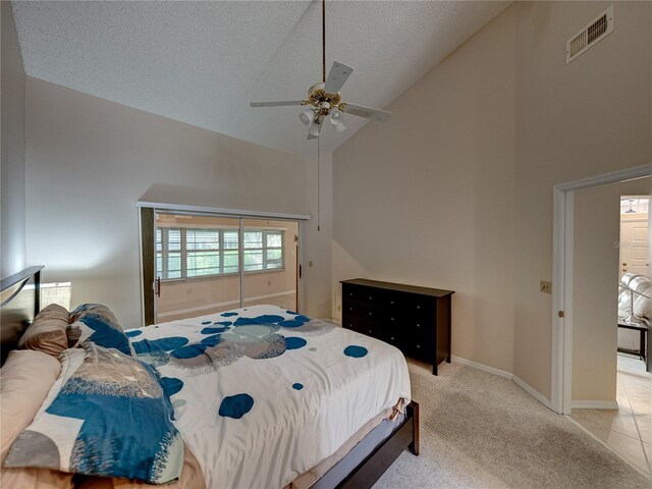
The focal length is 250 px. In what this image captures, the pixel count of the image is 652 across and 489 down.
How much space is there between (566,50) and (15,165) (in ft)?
14.8

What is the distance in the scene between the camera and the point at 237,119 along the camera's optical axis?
3.44m

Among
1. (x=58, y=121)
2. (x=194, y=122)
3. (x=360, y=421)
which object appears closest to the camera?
(x=360, y=421)

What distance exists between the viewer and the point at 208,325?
7.55 ft

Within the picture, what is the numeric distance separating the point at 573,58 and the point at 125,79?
13.3 ft

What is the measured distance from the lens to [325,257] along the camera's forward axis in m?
4.77

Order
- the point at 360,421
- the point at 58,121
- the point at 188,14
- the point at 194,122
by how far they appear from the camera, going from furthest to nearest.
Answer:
the point at 194,122
the point at 58,121
the point at 188,14
the point at 360,421

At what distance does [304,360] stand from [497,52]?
3639 millimetres

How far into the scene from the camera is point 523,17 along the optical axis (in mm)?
2508

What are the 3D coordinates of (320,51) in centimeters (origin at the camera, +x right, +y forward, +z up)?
(-6, 280, 212)

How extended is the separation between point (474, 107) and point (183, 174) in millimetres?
3666

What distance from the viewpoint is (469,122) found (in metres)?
3.00

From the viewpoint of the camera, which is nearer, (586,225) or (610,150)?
(610,150)

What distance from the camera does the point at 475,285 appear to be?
2.98 m

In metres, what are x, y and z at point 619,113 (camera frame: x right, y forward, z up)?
(2.00, 1.73, 0.89)

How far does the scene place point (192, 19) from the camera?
2.20 meters

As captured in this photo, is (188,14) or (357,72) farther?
(357,72)

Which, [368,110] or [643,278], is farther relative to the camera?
[643,278]

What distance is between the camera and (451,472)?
1.65 m

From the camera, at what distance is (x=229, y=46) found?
2.50 meters

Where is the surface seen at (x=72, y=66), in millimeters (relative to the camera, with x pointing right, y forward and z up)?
(-2357, 2371, 1655)

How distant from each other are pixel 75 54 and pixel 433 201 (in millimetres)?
3944

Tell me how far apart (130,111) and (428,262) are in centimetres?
406
